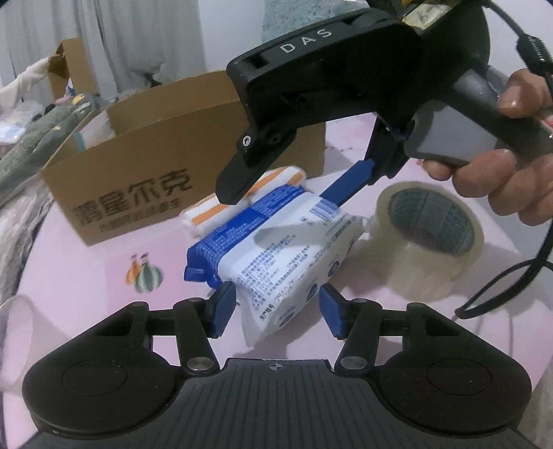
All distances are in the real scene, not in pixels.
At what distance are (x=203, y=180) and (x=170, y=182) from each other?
0.03 meters

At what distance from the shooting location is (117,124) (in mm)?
336

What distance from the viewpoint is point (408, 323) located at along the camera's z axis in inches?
3.19

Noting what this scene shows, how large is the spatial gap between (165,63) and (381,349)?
293.2cm

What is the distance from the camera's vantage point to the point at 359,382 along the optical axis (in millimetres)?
53

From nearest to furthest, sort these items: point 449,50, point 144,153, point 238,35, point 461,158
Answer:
1. point 449,50
2. point 461,158
3. point 144,153
4. point 238,35

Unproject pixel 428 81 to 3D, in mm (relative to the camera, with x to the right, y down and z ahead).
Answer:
(65, -64, 85)

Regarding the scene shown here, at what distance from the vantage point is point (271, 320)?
13.9 cm

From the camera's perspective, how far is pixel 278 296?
0.452 ft

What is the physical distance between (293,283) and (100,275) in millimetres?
204

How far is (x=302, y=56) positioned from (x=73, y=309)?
0.893ft

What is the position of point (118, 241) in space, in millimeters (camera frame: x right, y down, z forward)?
(-177, 12, 249)

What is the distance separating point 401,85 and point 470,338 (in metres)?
0.11

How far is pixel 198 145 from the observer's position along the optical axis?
22.5 cm

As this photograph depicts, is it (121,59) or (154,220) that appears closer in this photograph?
(154,220)

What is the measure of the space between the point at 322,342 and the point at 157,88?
0.41 m

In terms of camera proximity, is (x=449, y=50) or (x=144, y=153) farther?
(x=144, y=153)

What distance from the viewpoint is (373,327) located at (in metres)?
0.08

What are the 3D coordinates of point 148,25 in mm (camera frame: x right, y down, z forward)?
(-1293, -2045, 1738)

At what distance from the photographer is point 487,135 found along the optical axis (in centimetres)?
8.2

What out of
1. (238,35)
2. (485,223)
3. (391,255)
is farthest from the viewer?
(238,35)

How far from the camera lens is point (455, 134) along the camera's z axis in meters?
0.09

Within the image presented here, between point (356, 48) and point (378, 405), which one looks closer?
point (378, 405)
